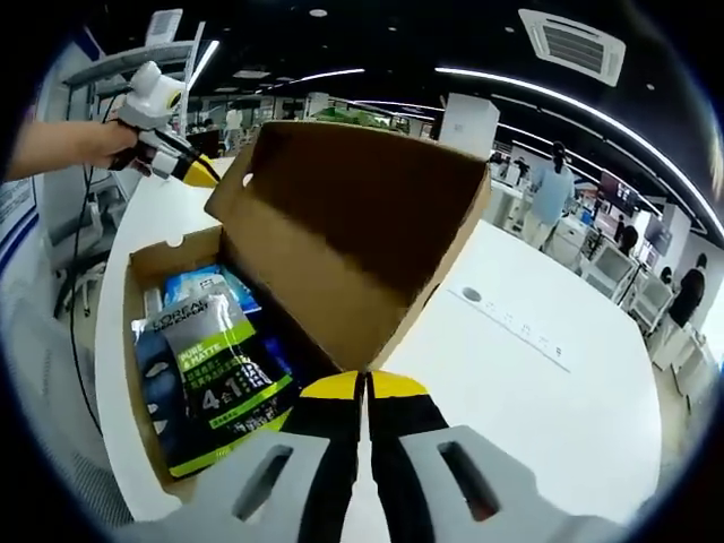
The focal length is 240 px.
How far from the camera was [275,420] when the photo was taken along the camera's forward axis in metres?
0.129

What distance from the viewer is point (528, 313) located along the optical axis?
393 mm

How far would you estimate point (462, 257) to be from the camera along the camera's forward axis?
548 millimetres

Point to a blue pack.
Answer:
(198, 289)

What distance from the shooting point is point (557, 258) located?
2.070 meters

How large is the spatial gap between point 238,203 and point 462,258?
19.25 inches

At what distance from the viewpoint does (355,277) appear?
16.3 cm

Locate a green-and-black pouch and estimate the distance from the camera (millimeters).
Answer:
(209, 385), 134 millimeters

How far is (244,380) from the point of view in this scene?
145 millimetres

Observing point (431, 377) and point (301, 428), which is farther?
point (431, 377)

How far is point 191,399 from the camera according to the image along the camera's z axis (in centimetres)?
11.9

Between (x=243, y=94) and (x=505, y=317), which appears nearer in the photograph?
(x=505, y=317)

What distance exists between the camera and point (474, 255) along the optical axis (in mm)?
576

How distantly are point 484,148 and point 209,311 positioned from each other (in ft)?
19.961

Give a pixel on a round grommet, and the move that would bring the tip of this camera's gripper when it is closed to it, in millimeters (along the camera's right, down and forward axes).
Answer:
(472, 295), offset (195, -2, 289)

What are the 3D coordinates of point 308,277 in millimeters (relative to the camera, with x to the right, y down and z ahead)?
(-43, 8, 185)

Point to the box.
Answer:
[141,266]

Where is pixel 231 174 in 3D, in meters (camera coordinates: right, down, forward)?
(-0.178, -0.125, 0.270)

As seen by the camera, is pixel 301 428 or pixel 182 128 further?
pixel 182 128

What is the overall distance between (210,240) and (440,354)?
358 millimetres

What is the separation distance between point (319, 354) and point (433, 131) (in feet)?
20.373

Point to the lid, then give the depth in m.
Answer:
[351, 226], 0.174 m
